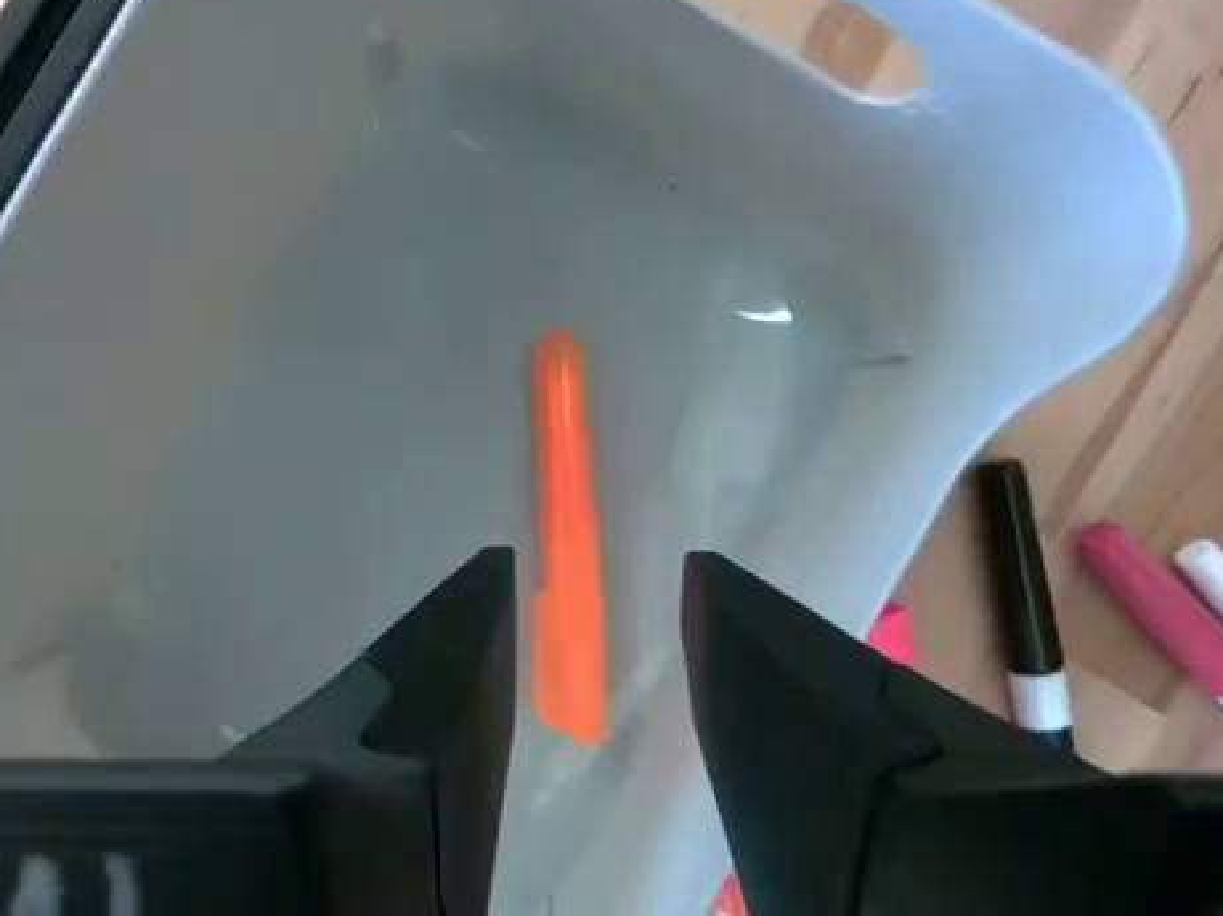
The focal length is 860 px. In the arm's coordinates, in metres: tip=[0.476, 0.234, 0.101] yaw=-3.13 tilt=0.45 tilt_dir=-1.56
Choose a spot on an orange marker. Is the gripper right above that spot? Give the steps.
Orange marker: at (566, 558)
Where the gripper would land: (587, 573)
Error right in the image ~ -0.005 m
Error up in the image ~ 0.003 m
Image right, in the arm's axes = (cos(yaw), sin(yaw)) = (cos(-3.13), sin(-3.13)) = (-1.000, -0.012)
Image up, in the arm's axes = (-sin(yaw), cos(yaw)) = (0.012, -1.000)
Move = error right * image right + error up * image up = -0.005 * (-1.000, -0.012) + 0.003 * (0.012, -1.000) = (0.005, -0.003) m
New position = tip + move = (0.476, 0.234) + (0.005, -0.003) = (0.481, 0.231) m
Length of the move = sqrt(0.005**2 + (-0.003)**2) = 0.006 m
Lined up (within 0.02 m)? 0.006 < 0.02, so yes
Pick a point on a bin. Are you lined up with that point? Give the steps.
Bin: at (269, 359)
Where the gripper would land: (587, 573)
Error right in the image ~ -0.066 m
Error up in the image ~ 0.044 m
Image right, in the arm's axes = (cos(yaw), sin(yaw)) = (cos(-3.13), sin(-3.13)) = (-1.000, -0.012)
Image up, in the arm's axes = (-sin(yaw), cos(yaw)) = (0.012, -1.000)
Move = error right * image right + error up * image up = -0.066 * (-1.000, -0.012) + 0.044 * (0.012, -1.000) = (0.067, -0.043) m
New position = tip + move = (0.476, 0.234) + (0.067, -0.043) = (0.543, 0.191) m
Length of the move = sqrt(0.067**2 + (-0.043)**2) = 0.080 m
Lined up (within 0.02 m)? 0.080 >= 0.02, so no
